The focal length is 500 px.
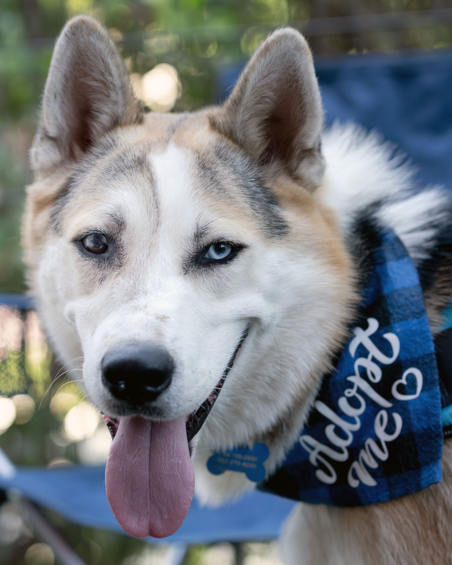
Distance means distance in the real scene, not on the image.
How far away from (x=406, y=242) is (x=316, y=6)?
326cm

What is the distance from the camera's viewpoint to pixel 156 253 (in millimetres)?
1348

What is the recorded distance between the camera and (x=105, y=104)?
5.59 ft

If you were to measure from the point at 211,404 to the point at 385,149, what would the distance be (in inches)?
50.2

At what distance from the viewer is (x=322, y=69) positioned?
3205 millimetres

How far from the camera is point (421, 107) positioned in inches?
126

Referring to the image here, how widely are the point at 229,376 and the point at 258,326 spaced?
0.17 m

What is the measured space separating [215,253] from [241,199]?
20 cm

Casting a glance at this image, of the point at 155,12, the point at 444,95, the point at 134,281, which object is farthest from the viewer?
the point at 155,12

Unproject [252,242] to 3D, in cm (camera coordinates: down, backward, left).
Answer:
(-12, -143, -8)

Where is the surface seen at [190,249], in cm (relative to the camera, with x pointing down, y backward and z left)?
(-9, -138, 10)

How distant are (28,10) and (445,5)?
3306 millimetres

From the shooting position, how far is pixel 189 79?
12.5ft

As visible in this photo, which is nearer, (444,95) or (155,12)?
(444,95)

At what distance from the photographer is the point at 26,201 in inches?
73.0

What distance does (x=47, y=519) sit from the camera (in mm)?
2498

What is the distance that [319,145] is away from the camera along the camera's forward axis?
5.16ft

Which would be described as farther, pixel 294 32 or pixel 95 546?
pixel 95 546

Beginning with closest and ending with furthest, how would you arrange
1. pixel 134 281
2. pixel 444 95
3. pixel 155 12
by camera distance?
pixel 134 281
pixel 444 95
pixel 155 12

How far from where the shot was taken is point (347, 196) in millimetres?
1711

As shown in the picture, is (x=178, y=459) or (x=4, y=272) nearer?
(x=178, y=459)

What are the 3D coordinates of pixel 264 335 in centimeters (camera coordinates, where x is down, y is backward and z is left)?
(16, -148, -12)

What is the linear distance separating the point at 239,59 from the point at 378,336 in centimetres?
269
